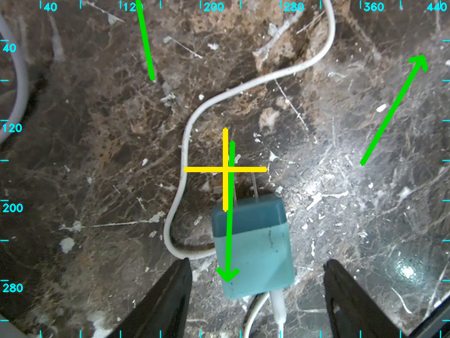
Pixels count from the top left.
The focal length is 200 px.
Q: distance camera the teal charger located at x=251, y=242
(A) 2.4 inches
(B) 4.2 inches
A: B
